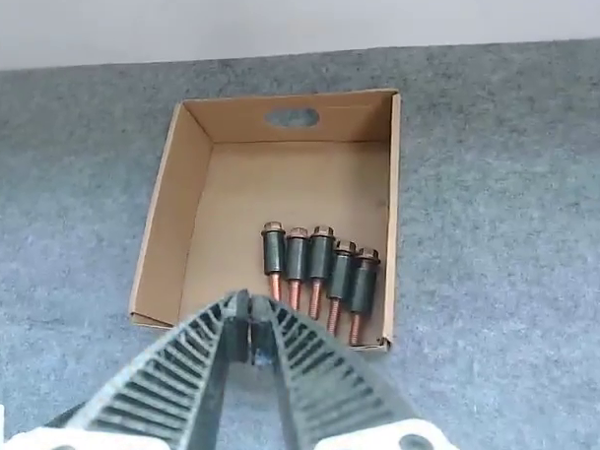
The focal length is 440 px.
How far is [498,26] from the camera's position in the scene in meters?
0.397

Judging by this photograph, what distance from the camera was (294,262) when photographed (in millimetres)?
374

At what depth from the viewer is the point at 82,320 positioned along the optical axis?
0.426 meters

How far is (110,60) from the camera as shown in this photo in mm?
536

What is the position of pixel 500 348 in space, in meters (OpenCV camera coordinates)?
(0.145, 0.090, 0.321)

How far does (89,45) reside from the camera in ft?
1.697

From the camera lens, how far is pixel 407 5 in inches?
15.38

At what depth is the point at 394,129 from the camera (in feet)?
1.132

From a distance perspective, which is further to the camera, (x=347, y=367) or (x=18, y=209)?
(x=18, y=209)

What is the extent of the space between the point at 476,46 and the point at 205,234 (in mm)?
315

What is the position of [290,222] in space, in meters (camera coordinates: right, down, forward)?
(-0.009, -0.003, 0.406)

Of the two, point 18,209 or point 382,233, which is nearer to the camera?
point 382,233

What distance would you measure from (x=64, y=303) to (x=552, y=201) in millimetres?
448

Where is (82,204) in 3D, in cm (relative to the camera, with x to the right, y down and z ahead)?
(-23.3, -2.2, 48.4)

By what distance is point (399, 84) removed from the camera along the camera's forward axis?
432mm

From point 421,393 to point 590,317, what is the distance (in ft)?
0.431

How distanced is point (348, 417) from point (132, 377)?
4.4cm

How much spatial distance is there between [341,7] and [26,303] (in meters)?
0.418

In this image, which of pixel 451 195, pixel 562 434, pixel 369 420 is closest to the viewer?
pixel 369 420

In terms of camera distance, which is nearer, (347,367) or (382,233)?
(347,367)

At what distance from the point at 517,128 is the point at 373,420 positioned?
14.35 inches

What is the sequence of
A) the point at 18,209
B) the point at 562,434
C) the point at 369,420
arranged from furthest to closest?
the point at 18,209
the point at 562,434
the point at 369,420

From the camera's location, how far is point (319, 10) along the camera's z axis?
41.0 cm
